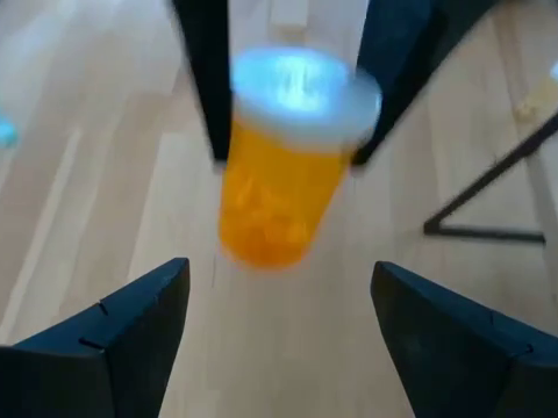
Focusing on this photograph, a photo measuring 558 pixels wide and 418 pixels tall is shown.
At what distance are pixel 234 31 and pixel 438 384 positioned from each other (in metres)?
0.471

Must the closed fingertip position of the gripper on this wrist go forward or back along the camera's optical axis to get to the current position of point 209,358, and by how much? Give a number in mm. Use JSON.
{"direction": "forward", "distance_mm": 192}

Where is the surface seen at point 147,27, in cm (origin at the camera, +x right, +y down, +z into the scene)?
(-16.6, -22.9, 46.0)

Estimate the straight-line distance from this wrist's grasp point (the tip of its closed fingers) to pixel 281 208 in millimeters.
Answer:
25

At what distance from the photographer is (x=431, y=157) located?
0.407m

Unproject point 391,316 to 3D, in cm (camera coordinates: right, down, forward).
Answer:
(2.8, 2.7, 9.7)

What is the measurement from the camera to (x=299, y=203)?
4.83 inches

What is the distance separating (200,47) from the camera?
9.7cm

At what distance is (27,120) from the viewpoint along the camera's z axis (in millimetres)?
386

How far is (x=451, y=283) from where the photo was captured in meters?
0.347

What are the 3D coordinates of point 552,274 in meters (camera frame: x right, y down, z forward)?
(0.246, 0.059, 0.357)

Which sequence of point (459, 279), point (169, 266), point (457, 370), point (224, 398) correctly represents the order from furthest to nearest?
point (459, 279)
point (224, 398)
point (169, 266)
point (457, 370)

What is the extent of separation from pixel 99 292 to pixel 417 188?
318 mm

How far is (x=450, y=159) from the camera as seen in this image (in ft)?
1.335

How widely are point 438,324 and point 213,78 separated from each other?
3.23 inches

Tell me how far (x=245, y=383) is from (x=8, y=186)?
0.971 feet

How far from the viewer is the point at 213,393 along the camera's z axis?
0.954ft

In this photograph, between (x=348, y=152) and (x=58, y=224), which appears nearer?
(x=348, y=152)

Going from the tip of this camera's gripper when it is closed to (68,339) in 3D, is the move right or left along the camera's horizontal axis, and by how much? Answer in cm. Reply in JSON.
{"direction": "left", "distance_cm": 3.6}

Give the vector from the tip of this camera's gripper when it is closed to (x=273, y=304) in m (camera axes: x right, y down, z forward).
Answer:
(-0.006, 0.063, 0.216)

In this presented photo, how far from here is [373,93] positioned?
0.378 feet

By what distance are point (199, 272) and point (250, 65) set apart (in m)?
0.247

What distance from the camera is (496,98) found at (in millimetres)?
448

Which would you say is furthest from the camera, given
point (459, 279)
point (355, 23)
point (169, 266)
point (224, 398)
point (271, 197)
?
point (355, 23)

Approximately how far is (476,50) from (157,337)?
0.531 m

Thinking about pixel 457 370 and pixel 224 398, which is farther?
pixel 224 398

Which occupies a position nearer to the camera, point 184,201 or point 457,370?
point 457,370
